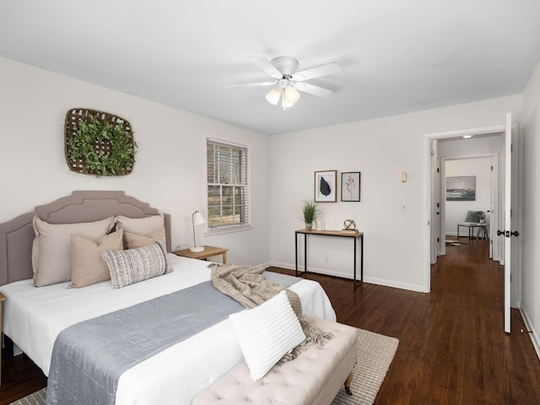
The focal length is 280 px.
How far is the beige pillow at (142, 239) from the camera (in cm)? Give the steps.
Edges: (123, 239), (165, 237)
Actual size ≈ 39.6 cm
Size in the image = sqrt((165 - 123)^2 + (239 - 237)^2) = 42 px
Distance from the camera = focal length * actual size / size in the image = 280 * 39.6 / 42 = 264.0 cm
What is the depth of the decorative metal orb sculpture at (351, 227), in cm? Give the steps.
Edges: (342, 230), (358, 230)
Actual size ≈ 25.6 cm
Size in the image = 358 - 342 = 16 px
Distance from the camera = focal length * actual size / size in the image = 280 * 25.6 / 16 = 448.0 cm
